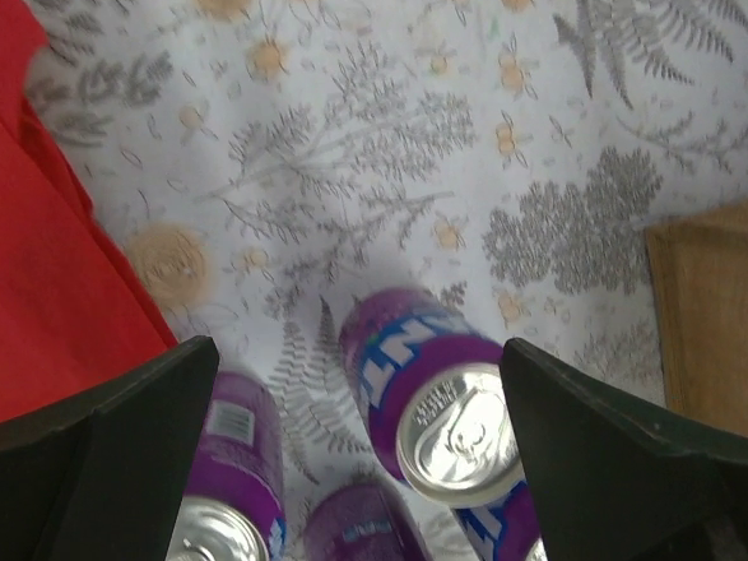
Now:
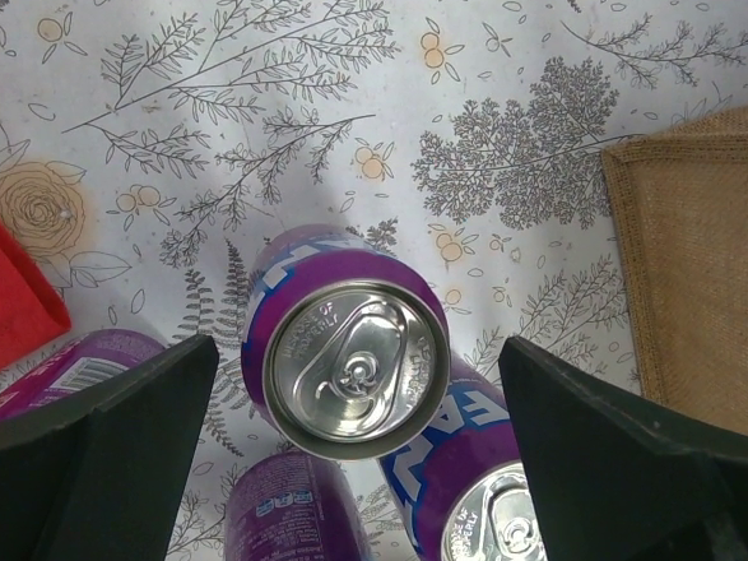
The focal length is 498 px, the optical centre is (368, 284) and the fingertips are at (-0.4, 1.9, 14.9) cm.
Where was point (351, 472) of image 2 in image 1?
[411, 501]
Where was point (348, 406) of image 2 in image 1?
[458, 464]
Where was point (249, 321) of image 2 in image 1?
[362, 382]
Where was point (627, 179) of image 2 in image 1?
[668, 255]
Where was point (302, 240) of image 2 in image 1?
[405, 312]
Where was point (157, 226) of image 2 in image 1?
[263, 283]
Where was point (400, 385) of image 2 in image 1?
[500, 449]
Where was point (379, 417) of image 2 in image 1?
[481, 473]
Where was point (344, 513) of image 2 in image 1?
[415, 540]
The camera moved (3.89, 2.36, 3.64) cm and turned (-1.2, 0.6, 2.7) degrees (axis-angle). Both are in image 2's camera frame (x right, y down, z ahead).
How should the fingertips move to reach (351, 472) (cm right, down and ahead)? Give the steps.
Match in image 1: (411, 501)
Lens distortion: small
Without the rotation = (411, 501) rotated by (1.2, -0.6, -2.7) degrees = (415, 486)
Shift in x = 415 - 351 = 64 px
Pixels from centre = 415 - 368 = 47 px
Depth = (focal length * move right - pixels from centre * move ahead) / shift = (498 * 3.89 - 47 * 3.64) / 64 = (1937.22 - 171.08) / 64 = 1766.14 / 64 = 27.6 cm
Right of the camera = (x - centre x) * depth / focal length = (351 - 368) * 27.6 / 498 = -0.9 cm
Down from the camera = (y - centre y) * depth / focal length = (472 - 284) * 27.6 / 498 = 10.4 cm
Offset = (right, down, depth) - fingertips = (-0.9, 10.4, 27.6) - (-0.4, 1.9, 14.9) = (-0.5, 8.5, 12.7) cm
Between the fingers? no
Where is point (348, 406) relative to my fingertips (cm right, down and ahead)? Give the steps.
Match in image 1: (458, 464)
Lens distortion: small
Without the rotation = (458, 464) rotated by (1.2, -0.6, -2.7) degrees = (460, 448)
Shift in x = 460 - 348 = 112 px
Pixels from centre = 460 - 368 = 92 px
Depth = (focal length * move right - pixels from centre * move ahead) / shift = (498 * 3.89 - 92 * 3.64) / 112 = (1937.22 - 334.88) / 112 = 1602.34 / 112 = 14.3 cm
Right of the camera = (x - centre x) * depth / focal length = (348 - 368) * 14.3 / 498 = -0.6 cm
Down from the camera = (y - centre y) * depth / focal length = (406 - 284) * 14.3 / 498 = 3.5 cm
Offset = (right, down, depth) - fingertips = (-0.6, 3.5, 14.3) - (-0.4, 1.9, 14.9) = (-0.2, 1.6, -0.6) cm
Between the fingers? yes
